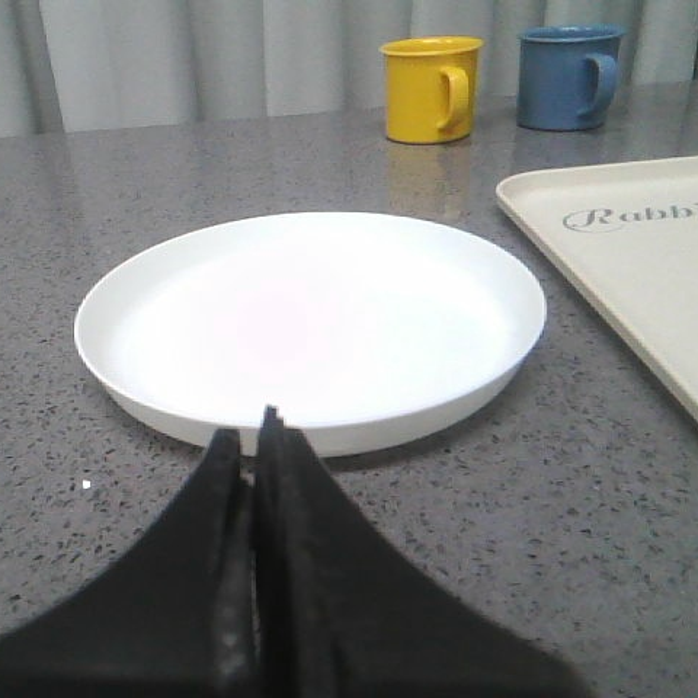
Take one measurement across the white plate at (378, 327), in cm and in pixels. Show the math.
Real size ≈ 16.8 cm
Opposite edges: (74, 333), (540, 333)
Size in pixels = 540 − 74 = 466 px
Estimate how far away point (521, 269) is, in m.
0.290
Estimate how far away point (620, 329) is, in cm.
26.5
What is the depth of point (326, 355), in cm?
27.9
